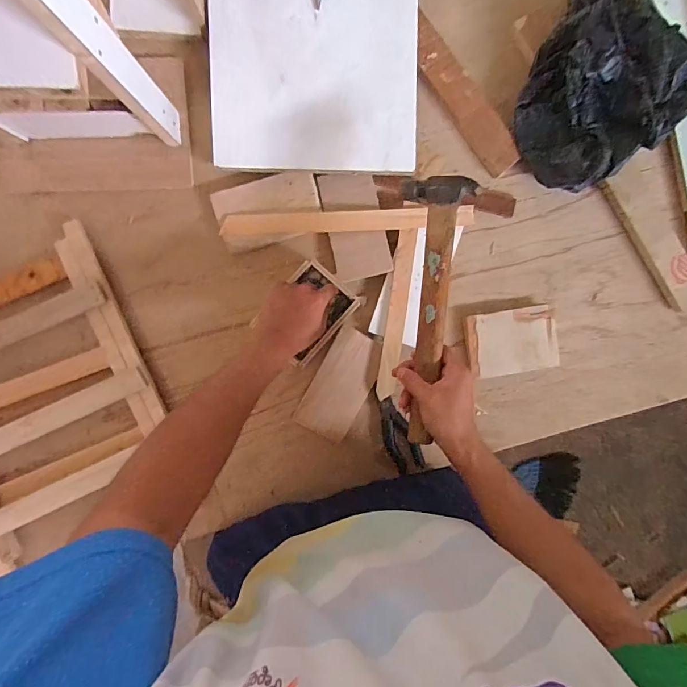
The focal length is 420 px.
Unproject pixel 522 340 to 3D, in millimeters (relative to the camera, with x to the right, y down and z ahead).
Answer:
(275, -4, 631)

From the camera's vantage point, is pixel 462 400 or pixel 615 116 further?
pixel 615 116

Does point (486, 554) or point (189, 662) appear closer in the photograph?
point (189, 662)

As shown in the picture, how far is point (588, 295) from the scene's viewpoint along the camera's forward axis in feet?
2.108

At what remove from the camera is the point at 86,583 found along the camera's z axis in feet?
0.929

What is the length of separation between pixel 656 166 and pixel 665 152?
2.3 centimetres

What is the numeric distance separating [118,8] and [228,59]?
172 millimetres

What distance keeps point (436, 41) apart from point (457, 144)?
0.148 meters

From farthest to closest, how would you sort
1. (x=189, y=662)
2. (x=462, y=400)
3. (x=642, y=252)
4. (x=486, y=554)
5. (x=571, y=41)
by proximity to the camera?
(x=642, y=252) → (x=571, y=41) → (x=462, y=400) → (x=486, y=554) → (x=189, y=662)

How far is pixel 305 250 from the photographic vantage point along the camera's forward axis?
2.071ft

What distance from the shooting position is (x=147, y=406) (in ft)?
2.037

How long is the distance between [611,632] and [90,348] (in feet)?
2.246

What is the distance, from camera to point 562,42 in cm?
57.0

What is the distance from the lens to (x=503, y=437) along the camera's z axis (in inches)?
25.51

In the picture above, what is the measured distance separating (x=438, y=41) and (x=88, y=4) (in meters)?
0.443

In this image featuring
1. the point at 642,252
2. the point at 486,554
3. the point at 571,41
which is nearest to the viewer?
the point at 486,554

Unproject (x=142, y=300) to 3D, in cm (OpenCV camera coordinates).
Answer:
(-28.2, -6.0, 61.3)

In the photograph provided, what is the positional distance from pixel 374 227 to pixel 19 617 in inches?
21.41

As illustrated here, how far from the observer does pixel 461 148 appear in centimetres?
62.1

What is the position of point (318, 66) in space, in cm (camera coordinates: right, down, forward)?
(-3.3, -38.4, 59.6)

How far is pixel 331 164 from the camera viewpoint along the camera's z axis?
612 millimetres

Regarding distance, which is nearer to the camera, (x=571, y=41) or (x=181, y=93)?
(x=571, y=41)

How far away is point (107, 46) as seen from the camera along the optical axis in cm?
43.4
